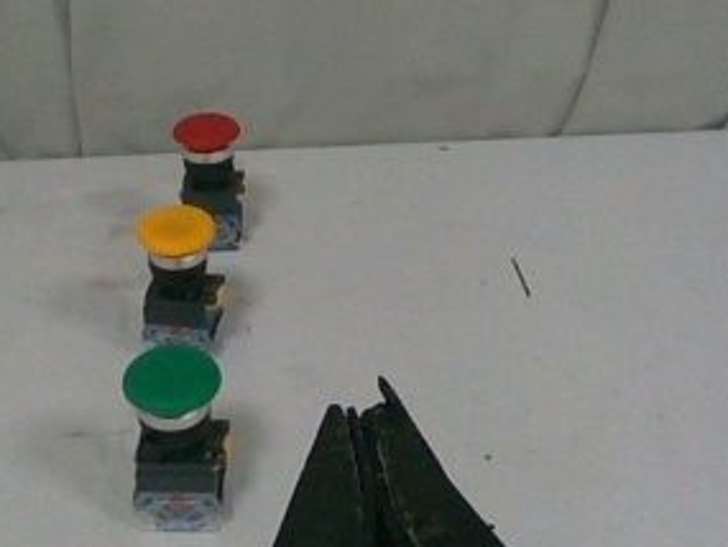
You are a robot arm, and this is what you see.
[request] Quick check: the green button wider than 5.9cm?
[reply] no
[request] depth of the round cap located at (210, 131)
[reply] About 57.4cm from the camera.
[request] Checking: how far is the green button from my camera right now?
[reply] The camera is 39.3cm from the green button.
